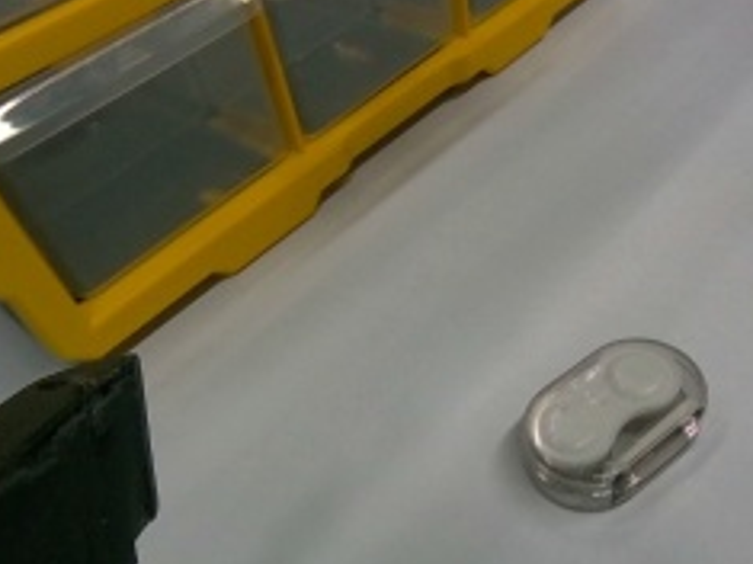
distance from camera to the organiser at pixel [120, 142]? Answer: 24.8 centimetres
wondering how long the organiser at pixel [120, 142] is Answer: 10.8 centimetres
